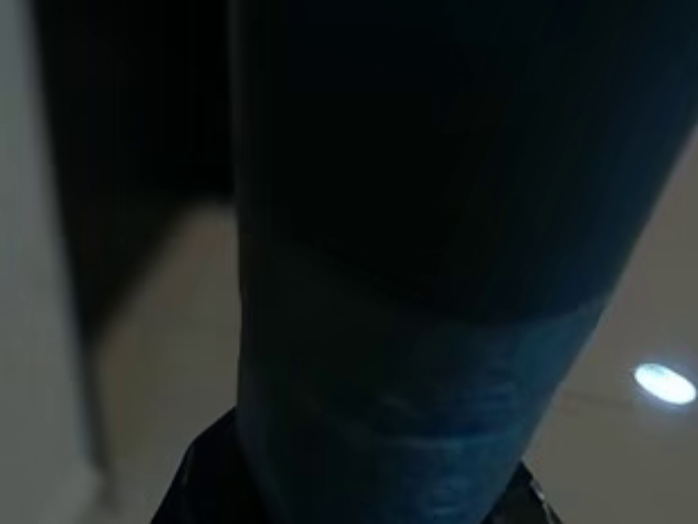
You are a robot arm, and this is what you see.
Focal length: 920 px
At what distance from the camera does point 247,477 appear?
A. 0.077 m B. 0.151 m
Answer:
A
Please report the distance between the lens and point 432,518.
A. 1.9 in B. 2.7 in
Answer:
B
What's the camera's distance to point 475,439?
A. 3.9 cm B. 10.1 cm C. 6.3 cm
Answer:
C
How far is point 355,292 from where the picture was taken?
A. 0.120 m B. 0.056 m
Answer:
B
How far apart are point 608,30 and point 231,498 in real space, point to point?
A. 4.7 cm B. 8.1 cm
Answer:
A
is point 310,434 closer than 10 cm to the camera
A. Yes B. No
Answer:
A
